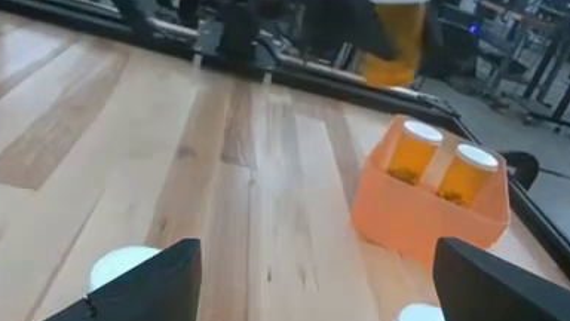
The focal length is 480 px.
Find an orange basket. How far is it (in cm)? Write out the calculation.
Location: (428, 214)
Opposite edges: (364, 168), (505, 227)
Apparent span = √((505 − 364)² + (227 − 168)²) = 153 px
True span ≈ 12.3 cm
Distance = focal length × true span / apparent span = 480 × 12.3 / 153 = 38.6 cm
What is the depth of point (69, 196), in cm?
37.0
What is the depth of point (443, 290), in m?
0.101
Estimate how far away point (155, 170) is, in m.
0.439
